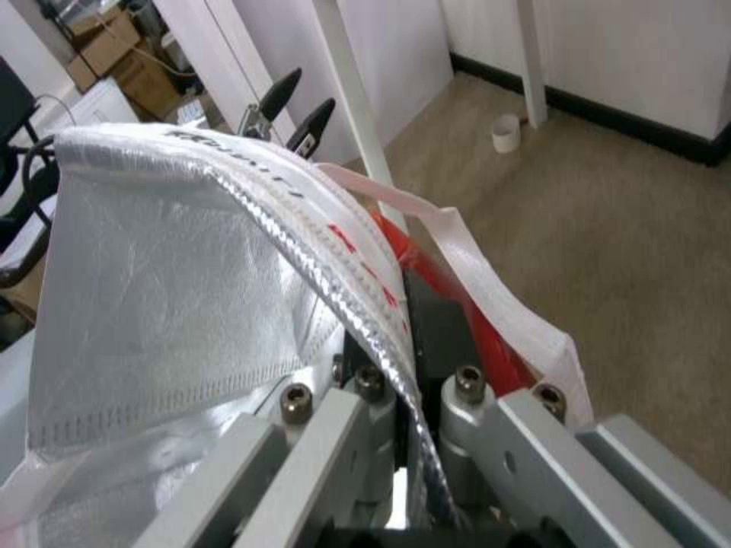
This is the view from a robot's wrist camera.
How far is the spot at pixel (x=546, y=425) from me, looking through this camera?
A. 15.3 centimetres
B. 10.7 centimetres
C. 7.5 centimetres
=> C
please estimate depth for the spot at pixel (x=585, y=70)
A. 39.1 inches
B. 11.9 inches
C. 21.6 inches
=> A
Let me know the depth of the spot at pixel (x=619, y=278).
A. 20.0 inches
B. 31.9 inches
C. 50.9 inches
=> B
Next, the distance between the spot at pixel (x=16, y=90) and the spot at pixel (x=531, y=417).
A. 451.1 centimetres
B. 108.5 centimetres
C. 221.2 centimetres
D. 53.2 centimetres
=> C
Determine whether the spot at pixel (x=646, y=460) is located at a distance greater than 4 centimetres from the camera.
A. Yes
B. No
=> A
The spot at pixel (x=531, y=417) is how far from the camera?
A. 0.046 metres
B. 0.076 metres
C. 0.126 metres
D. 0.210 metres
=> B
